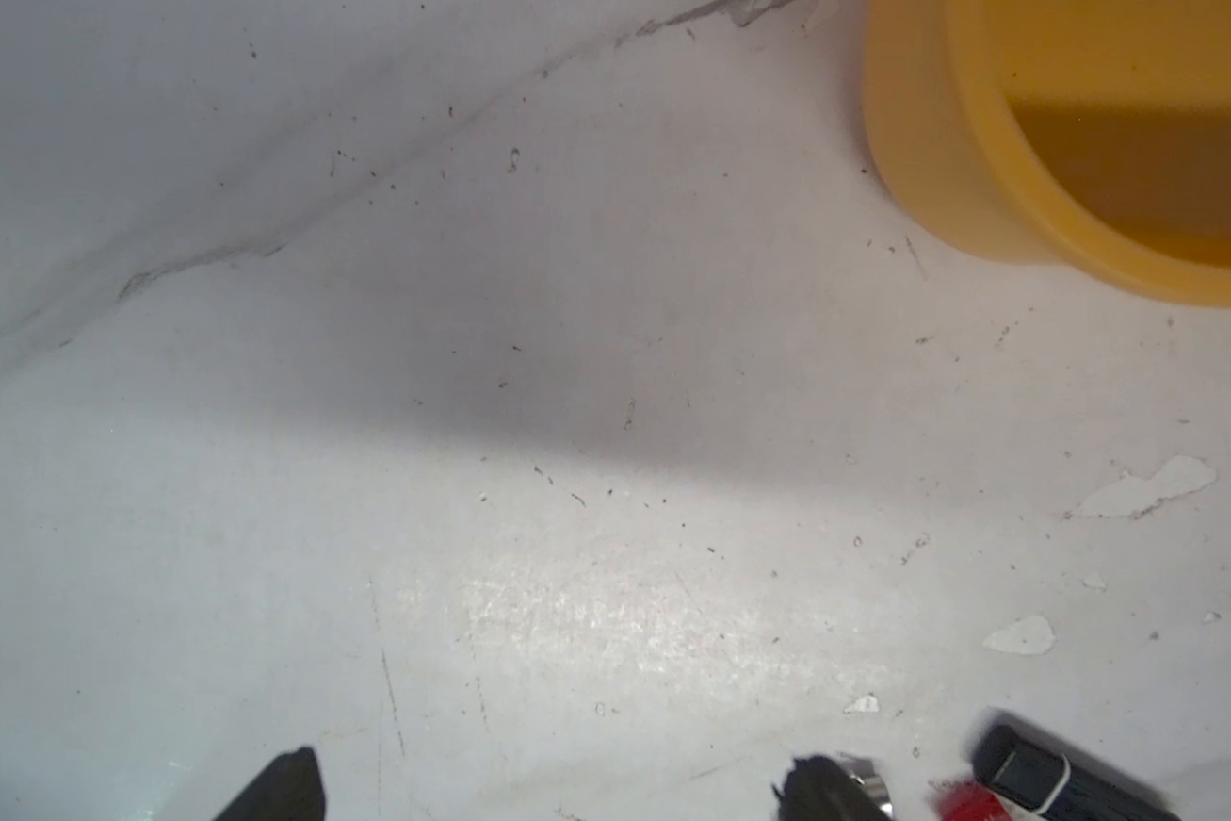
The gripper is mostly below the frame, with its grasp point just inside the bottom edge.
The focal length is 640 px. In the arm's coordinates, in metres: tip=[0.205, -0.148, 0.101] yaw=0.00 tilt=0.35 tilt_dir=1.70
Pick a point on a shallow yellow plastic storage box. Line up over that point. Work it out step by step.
Shallow yellow plastic storage box: at (1168, 96)
Where the gripper would land: (578, 580)
Error right in the image ≈ 0.140 m
Error up in the image ≈ 0.116 m
Image right, in the arm's axes = (cos(yaw), sin(yaw)) = (cos(0.00), sin(0.00)) = (1.000, 0.000)
Image up, in the arm's axes = (-sin(yaw), cos(yaw)) = (0.000, 1.000)
Move = error right × image right + error up × image up = 0.140 × (1.000, 0.000) + 0.116 × (0.000, 1.000) = (0.140, 0.116) m
New position = tip + move = (0.205, -0.148) + (0.140, 0.116) = (0.345, -0.032) m
Distance to move = √(0.140² + 0.116²) = 0.182 m
Lined up to begin with (within 0.02 m)? 0.182 ≥ 0.02, so no
